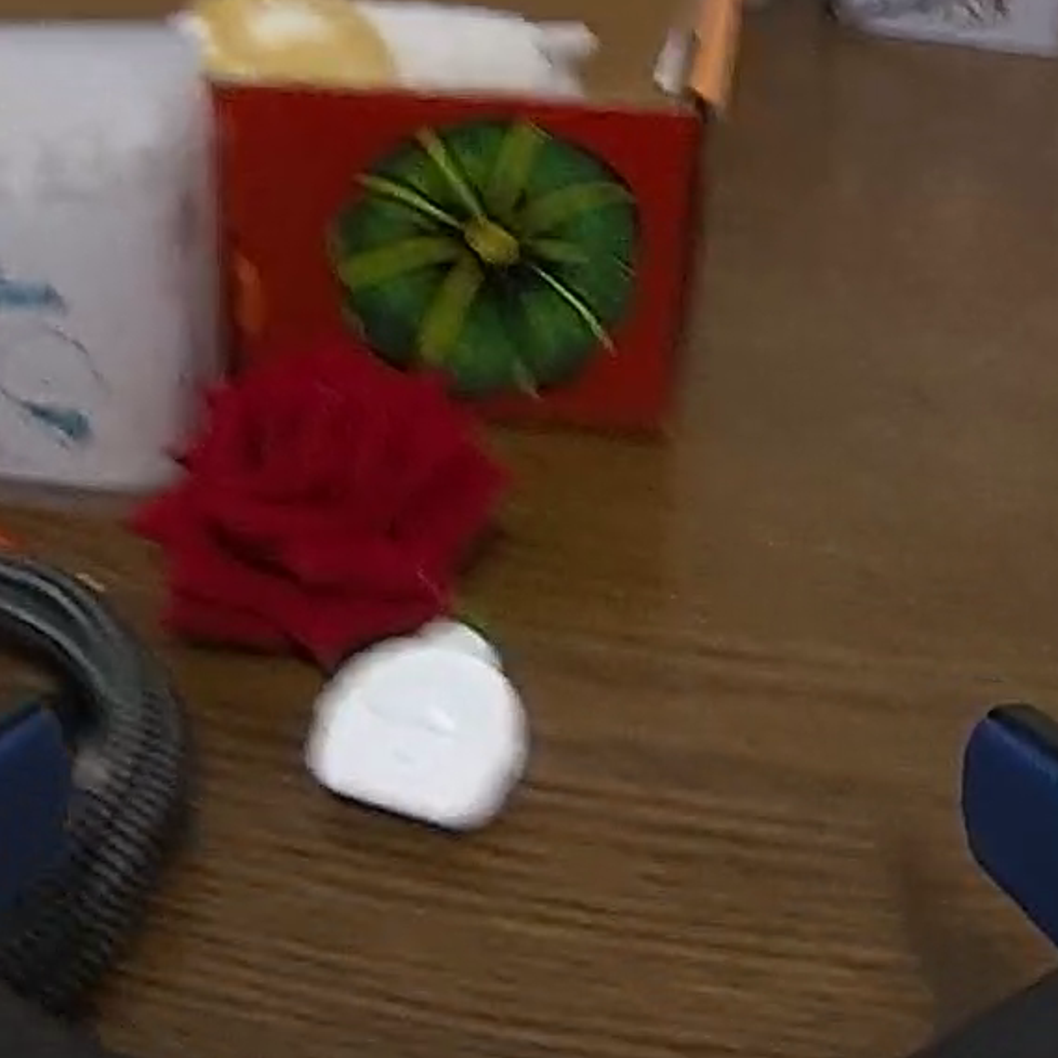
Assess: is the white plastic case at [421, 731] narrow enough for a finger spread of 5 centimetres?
yes

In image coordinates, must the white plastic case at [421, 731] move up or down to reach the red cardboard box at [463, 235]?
up

